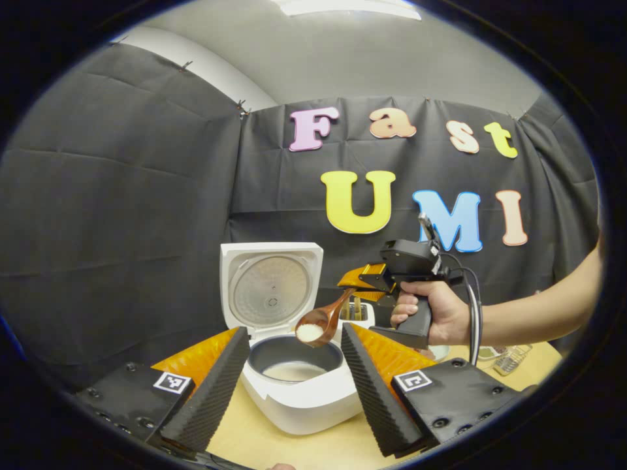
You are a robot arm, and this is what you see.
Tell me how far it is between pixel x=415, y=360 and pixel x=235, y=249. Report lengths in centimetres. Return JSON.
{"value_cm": 38.1}
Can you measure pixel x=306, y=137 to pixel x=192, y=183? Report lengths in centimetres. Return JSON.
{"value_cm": 71.7}
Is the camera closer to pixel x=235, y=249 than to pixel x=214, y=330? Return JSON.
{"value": true}
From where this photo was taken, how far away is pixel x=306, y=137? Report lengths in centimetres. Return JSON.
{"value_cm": 112.4}
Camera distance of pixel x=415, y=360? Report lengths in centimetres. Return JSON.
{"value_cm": 8.4}
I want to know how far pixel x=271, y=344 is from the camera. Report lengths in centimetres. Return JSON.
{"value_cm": 47.2}
